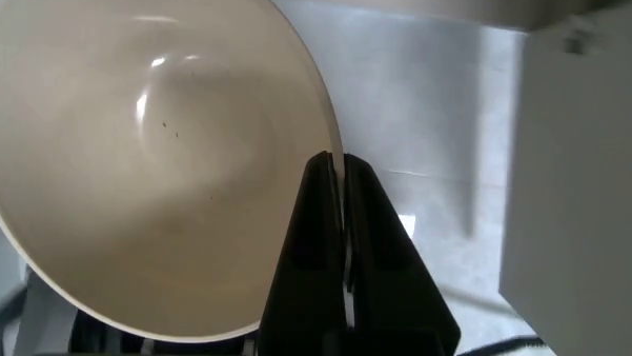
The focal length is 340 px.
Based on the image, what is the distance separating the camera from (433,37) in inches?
23.37

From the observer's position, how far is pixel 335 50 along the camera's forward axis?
59.8cm

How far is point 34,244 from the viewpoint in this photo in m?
0.134

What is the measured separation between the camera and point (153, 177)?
171 mm

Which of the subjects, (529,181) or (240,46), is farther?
(529,181)

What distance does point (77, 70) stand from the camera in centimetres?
14.8

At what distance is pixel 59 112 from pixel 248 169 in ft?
0.281

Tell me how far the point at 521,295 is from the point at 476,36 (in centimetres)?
42.5

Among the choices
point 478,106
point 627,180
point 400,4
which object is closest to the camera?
point 627,180

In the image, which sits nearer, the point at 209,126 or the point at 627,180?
the point at 209,126

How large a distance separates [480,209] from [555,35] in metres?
0.328

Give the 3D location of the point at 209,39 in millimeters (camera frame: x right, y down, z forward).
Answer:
(-47, -61, 151)

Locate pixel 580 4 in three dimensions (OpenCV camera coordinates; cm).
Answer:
(29.7, -19.4, 38.6)

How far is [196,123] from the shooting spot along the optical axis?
170mm

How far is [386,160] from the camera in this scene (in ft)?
2.091

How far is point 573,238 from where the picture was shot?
40.7 cm

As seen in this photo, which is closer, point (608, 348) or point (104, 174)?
point (104, 174)

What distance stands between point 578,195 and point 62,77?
485 millimetres

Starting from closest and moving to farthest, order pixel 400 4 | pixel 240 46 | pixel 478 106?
pixel 240 46 → pixel 400 4 → pixel 478 106

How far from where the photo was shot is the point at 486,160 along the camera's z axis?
2.080 feet

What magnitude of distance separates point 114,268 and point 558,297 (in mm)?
492

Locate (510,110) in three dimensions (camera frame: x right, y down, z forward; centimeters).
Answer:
(34.6, -12.1, 61.5)

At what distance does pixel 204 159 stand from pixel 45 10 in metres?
0.085
